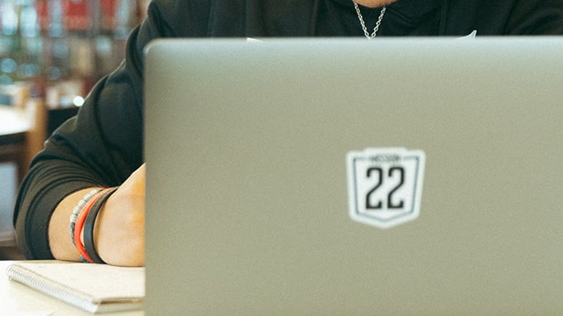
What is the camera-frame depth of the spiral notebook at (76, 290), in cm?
140.3
